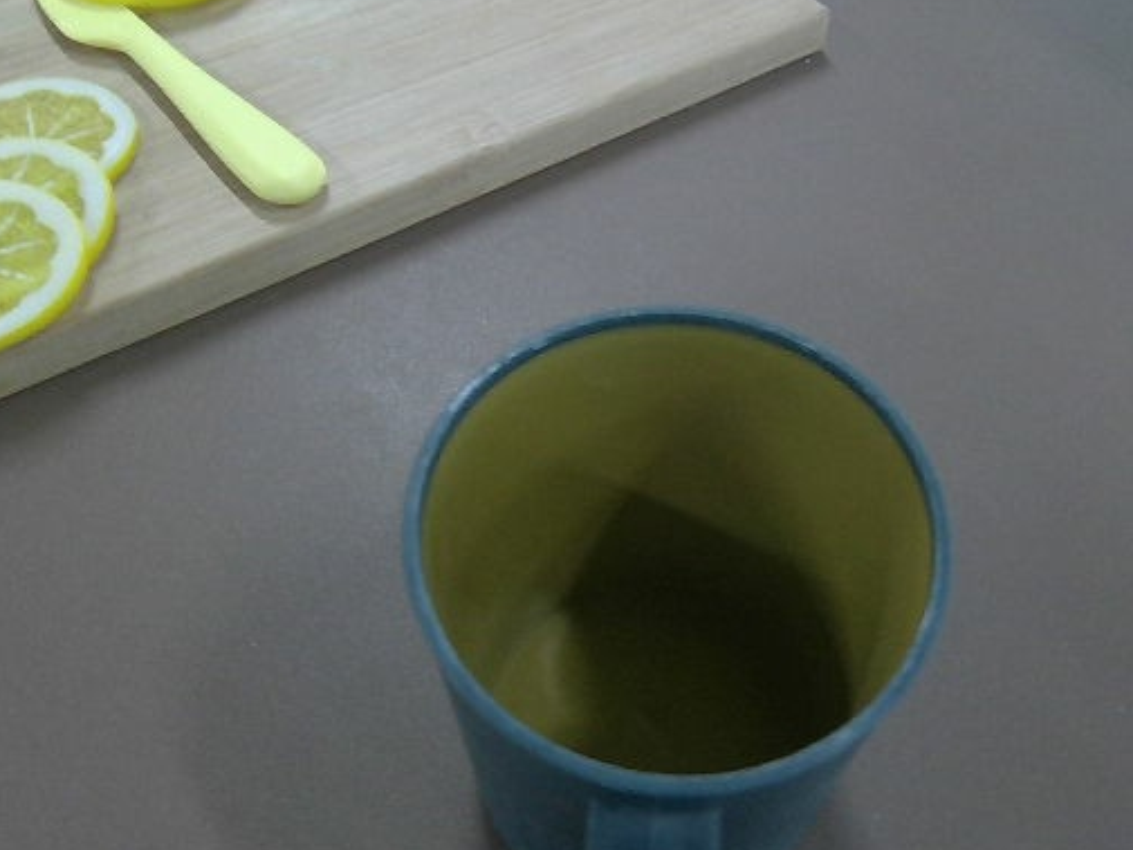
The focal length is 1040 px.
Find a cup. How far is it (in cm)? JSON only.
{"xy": [676, 521], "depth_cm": 22.2}
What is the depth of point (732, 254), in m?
0.325
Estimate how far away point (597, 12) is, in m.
0.367
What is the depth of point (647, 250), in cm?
32.3
